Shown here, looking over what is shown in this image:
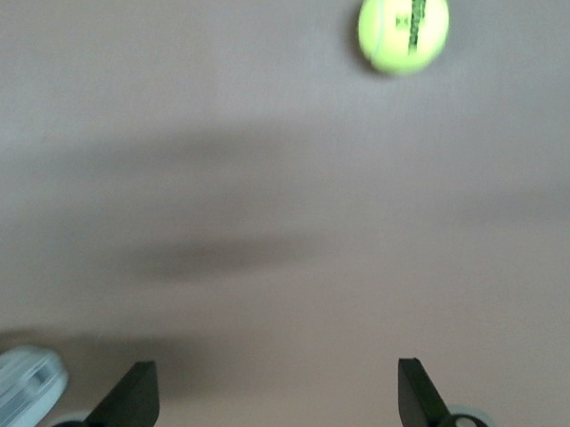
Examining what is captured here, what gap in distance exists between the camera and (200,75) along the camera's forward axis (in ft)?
1.166

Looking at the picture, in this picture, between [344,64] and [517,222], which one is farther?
[517,222]

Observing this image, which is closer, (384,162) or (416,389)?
(416,389)

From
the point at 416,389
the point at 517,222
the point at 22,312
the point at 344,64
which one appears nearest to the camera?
the point at 416,389

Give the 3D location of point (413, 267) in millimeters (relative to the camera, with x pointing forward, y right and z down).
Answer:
(395, 126, 53)

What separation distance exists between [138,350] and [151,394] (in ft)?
0.998

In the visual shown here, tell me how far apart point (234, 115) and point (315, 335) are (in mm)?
231

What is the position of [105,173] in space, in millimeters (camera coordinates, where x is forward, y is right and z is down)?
(378, -163, -36)

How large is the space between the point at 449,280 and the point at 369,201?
116 mm

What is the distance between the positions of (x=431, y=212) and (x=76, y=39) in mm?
346

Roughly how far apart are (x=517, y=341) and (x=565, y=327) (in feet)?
0.169

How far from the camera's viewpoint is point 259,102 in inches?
14.17

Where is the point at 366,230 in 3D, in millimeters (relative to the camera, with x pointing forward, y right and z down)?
(387, 78, 16)

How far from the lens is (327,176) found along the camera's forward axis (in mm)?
375

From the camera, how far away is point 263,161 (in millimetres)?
373

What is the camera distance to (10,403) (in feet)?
1.155

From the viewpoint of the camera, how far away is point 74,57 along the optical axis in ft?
1.160

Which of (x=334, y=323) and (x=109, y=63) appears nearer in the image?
(x=109, y=63)

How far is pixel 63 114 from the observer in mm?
365

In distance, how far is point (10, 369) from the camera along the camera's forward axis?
0.385m

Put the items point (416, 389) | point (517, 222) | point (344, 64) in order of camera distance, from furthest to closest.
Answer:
point (517, 222) → point (344, 64) → point (416, 389)

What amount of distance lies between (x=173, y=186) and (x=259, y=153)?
0.277 feet

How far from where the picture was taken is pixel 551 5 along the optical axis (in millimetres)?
335
